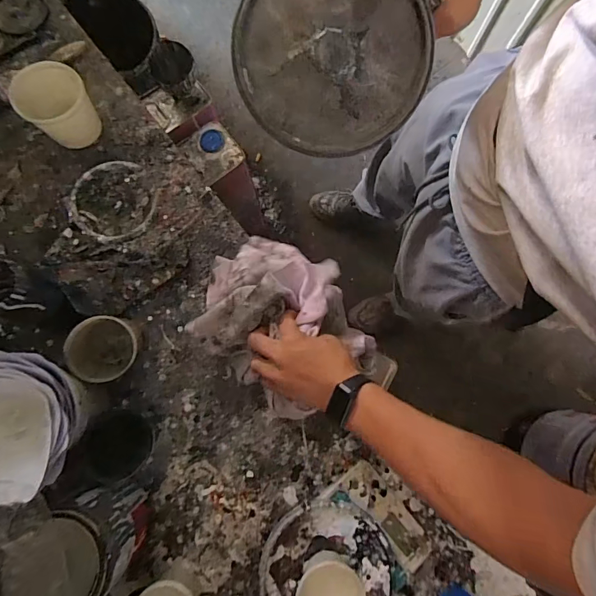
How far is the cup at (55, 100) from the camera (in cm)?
60.3
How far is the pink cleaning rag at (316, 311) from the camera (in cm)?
54.1
